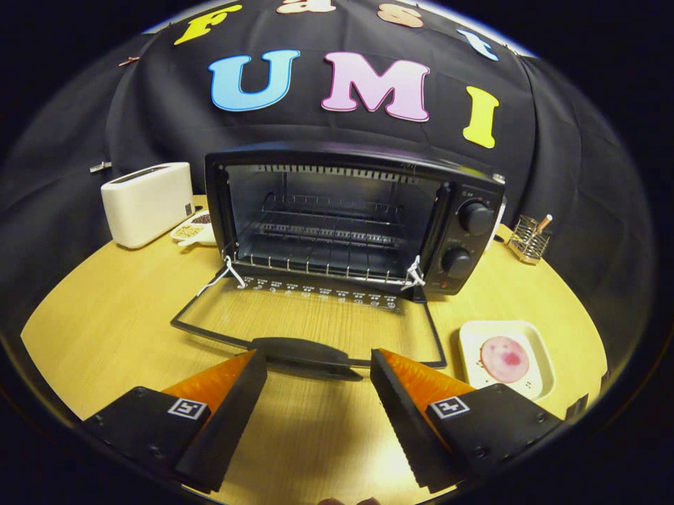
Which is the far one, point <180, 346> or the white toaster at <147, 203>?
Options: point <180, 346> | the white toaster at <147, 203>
the white toaster at <147, 203>

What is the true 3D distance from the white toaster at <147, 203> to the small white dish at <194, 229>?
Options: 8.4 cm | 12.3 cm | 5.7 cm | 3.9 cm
12.3 cm

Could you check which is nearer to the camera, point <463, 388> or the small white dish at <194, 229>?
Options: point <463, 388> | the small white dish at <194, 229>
point <463, 388>

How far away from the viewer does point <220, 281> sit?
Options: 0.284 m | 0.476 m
0.284 m

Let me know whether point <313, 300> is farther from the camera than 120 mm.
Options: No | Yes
Yes

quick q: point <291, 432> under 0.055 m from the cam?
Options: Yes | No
No

